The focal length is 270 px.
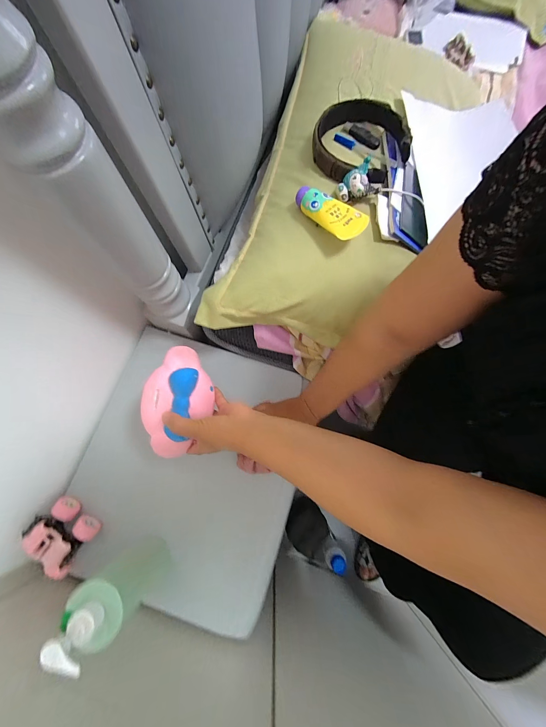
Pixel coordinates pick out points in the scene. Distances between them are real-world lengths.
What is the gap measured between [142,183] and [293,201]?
21.9cm

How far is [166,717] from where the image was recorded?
0.311 meters

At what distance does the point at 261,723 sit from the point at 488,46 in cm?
144.0

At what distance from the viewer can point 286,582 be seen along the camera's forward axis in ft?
2.376

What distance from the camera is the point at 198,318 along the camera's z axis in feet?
1.432

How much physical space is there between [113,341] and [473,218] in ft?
1.732

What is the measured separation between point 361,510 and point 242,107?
0.952 meters

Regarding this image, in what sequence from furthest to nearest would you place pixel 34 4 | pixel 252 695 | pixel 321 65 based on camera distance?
pixel 321 65
pixel 252 695
pixel 34 4

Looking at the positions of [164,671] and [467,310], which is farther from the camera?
[164,671]

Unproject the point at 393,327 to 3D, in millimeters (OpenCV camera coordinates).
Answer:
(149, -45, 328)

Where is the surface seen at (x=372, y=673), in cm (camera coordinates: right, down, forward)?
(19.1, 59.5, 50.8)

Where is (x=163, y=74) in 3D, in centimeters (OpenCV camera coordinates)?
(-20.0, -53.0, 48.6)

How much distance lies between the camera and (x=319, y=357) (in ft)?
1.620

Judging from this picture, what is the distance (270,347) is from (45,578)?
515 millimetres

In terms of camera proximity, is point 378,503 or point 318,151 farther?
point 318,151

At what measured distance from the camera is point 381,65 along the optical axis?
0.494m

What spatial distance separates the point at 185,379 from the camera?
0.371 metres

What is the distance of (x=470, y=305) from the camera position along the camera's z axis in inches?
10.73

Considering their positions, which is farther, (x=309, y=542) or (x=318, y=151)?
(x=309, y=542)

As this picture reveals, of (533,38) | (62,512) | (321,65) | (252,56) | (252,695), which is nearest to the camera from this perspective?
(252,695)

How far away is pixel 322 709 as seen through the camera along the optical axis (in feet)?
1.333

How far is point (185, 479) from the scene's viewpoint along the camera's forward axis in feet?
1.688

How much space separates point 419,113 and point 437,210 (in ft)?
0.717
